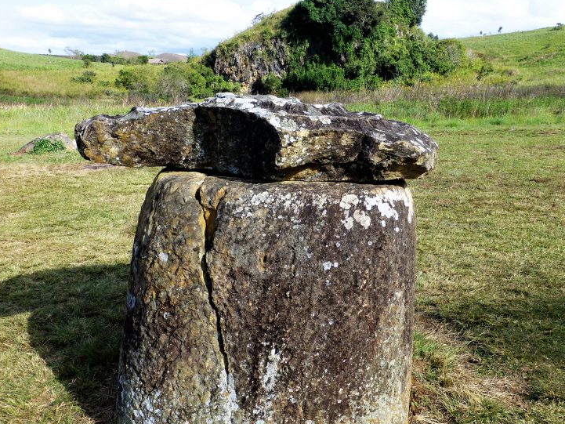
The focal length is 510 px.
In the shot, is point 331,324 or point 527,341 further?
point 527,341

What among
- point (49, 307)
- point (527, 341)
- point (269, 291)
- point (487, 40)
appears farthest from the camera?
point (487, 40)

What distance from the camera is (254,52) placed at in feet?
131

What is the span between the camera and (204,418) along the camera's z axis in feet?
8.90

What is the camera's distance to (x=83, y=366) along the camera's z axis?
3.83m

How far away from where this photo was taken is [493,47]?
2522 inches

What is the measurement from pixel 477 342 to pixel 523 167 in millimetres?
7997

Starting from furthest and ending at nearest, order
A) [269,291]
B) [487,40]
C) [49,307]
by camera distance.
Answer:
1. [487,40]
2. [49,307]
3. [269,291]

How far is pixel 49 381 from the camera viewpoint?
3644mm

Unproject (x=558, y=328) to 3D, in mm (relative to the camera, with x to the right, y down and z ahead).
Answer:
(2313, 980, 4264)

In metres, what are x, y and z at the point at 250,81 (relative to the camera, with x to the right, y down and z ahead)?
(-2.53, -10.29, 40.11)

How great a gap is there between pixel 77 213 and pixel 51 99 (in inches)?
1031

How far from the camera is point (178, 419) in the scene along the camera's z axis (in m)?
2.75

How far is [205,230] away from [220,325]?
0.52m

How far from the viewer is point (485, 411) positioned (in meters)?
3.24

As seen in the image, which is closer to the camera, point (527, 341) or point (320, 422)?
point (320, 422)

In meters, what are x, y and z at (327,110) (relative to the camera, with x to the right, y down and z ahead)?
(0.28, -0.63, 3.20)

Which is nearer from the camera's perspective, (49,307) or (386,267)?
(386,267)

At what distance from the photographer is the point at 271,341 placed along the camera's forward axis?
2.64 metres

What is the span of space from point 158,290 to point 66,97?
1542 inches

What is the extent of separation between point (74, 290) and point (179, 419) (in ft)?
9.92

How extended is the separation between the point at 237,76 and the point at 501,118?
2590 centimetres

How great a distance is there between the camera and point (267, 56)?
39.6 metres
